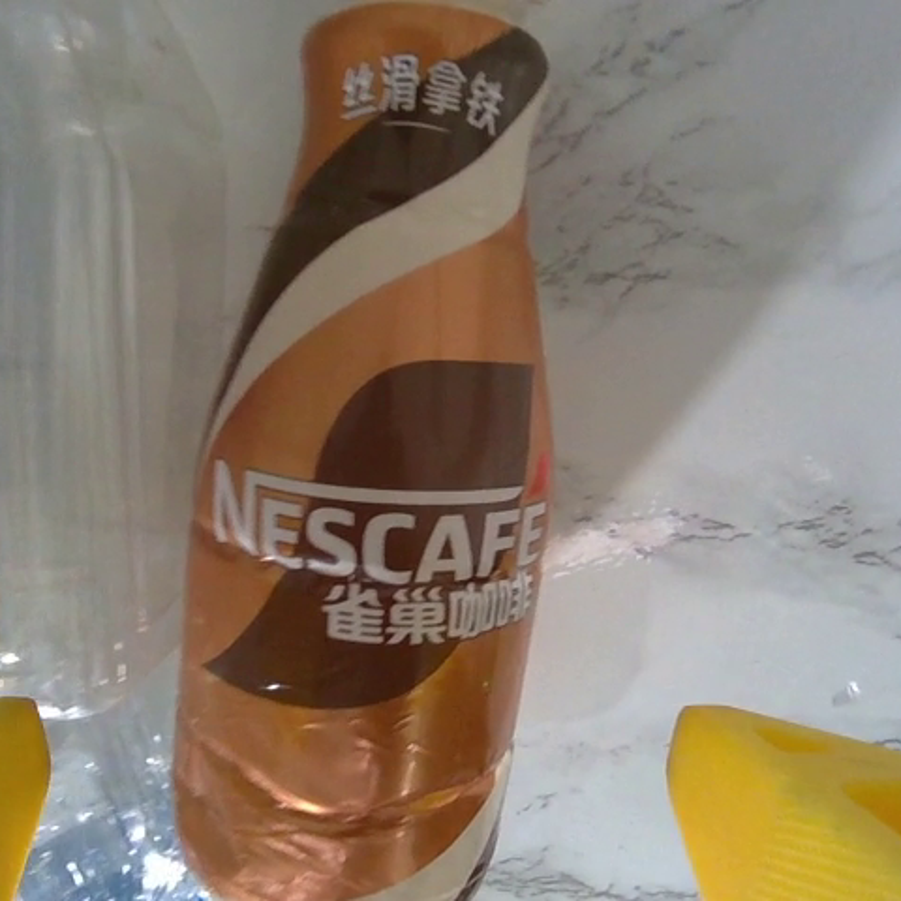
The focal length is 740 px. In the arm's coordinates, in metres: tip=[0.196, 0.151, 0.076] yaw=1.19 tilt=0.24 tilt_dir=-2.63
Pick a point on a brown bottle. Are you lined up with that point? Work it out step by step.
Brown bottle: pixel (374, 528)
Spot straight below the gripper: (366, 716)
Gap right in the picture ≈ 0.001 m
Gap up in the picture ≈ 0.025 m
Picture right, in the arm's axes = (cos(yaw), sin(yaw)) = (cos(1.19), sin(1.19)) = (0.372, 0.928)
Picture up, in the arm's axes = (-sin(yaw), cos(yaw)) = (-0.928, 0.372)
Move = gap right × picture right + gap up × picture up = 0.001 × (0.372, 0.928) + 0.025 × (-0.928, 0.372) = (-0.023, 0.010) m
New position = tip + move = (0.196, 0.151) + (-0.023, 0.010) = (0.173, 0.161) m
Distance to move = √((-0.023)² + 0.010²) = 0.025 m
Lined up (within 0.02 m)? 0.025 ≥ 0.02, so no
